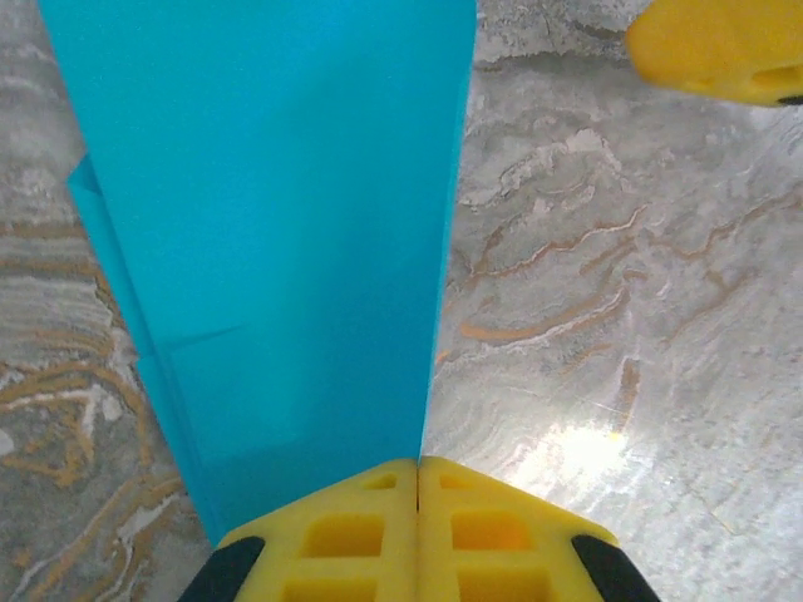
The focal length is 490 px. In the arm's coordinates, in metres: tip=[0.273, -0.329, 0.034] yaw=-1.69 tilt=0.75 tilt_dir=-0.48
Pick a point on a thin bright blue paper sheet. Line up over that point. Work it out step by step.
Thin bright blue paper sheet: pixel (264, 191)
Going straight down, the gripper lands at: (391, 477)
Gap right in the image ≈ -0.031 m
Gap up in the image ≈ 0.061 m
Image right, in the arm's axes = (cos(yaw), sin(yaw)) = (cos(-1.69), sin(-1.69)) = (-0.119, -0.993)
Image up, in the arm's axes = (-sin(yaw), cos(yaw)) = (0.993, -0.119)
Move = gap right × image right + gap up × image up = -0.031 × (-0.119, -0.993) + 0.061 × (0.993, -0.119) = (0.064, 0.024) m
Target = tip + move = (0.273, -0.329) + (0.064, 0.024) = (0.337, -0.305) m
Distance to move = √(0.064² + 0.024²) = 0.068 m
Lined up before the move (within 0.02 m)? 0.068 ≥ 0.02, so no
